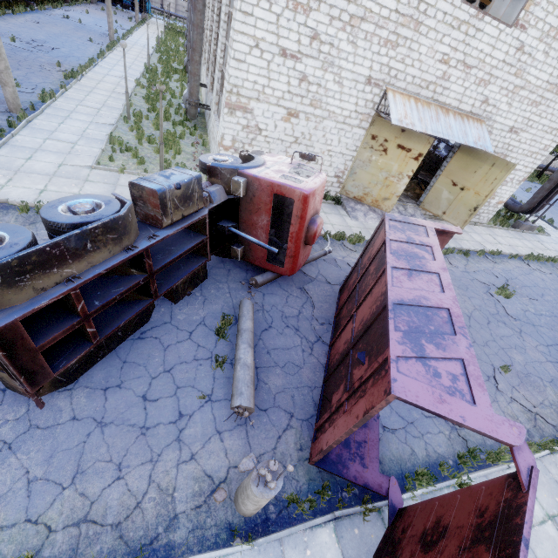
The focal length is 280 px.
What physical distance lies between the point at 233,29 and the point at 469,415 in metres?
12.7

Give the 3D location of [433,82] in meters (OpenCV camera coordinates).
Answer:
(6.70, -8.51, 12.07)

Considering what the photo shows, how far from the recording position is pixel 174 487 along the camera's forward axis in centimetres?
471

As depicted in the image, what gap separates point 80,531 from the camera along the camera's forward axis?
4.07m

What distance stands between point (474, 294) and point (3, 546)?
15.0m

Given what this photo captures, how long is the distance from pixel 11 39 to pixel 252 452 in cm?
3087

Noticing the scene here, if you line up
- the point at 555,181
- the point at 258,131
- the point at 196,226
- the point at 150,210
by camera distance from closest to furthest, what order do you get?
the point at 150,210 → the point at 196,226 → the point at 258,131 → the point at 555,181

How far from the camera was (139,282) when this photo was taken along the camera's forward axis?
222 inches

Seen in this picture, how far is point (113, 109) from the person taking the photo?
1598cm

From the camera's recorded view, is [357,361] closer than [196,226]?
Yes

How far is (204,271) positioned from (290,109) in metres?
8.07

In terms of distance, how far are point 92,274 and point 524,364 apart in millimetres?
12864

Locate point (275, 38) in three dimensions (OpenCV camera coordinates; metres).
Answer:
(-0.11, -8.47, 9.84)

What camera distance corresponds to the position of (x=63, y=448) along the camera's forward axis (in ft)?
15.4

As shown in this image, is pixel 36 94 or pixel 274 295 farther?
pixel 36 94

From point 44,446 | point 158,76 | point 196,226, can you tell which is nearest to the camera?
point 44,446

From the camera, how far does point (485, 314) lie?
1115 cm

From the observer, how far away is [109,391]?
5488mm

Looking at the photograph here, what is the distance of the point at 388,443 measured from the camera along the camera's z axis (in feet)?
20.6

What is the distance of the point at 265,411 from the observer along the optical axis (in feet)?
19.8

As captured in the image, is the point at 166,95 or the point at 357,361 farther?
the point at 166,95

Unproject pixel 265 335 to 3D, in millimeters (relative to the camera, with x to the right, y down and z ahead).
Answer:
(-363, 1510, 7492)

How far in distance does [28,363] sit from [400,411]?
7563 millimetres
